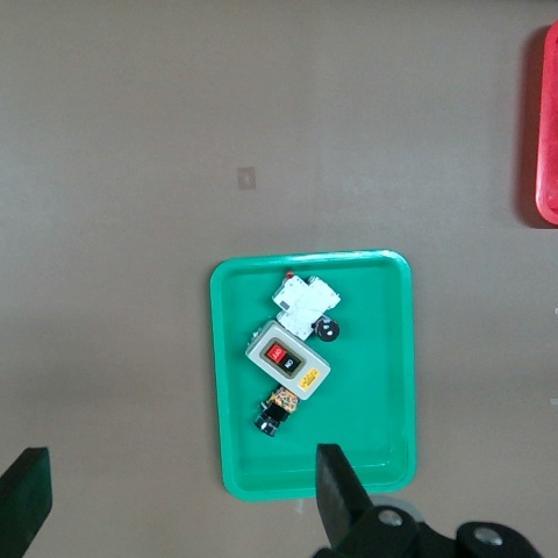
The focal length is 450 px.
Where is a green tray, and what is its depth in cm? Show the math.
Position in the image: (362, 409)
Opposite edges: (216, 380), (412, 369)
Span in the image = √((412 - 216)² + (380 - 369)²) = 196 px
Physical span ≈ 26.5 cm
Distance from the camera = focal length × physical span / span in the image = 450 × 26.5 / 196 = 60.8 cm
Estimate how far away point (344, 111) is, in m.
0.592
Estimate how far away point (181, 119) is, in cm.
59.3
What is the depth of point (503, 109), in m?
0.592
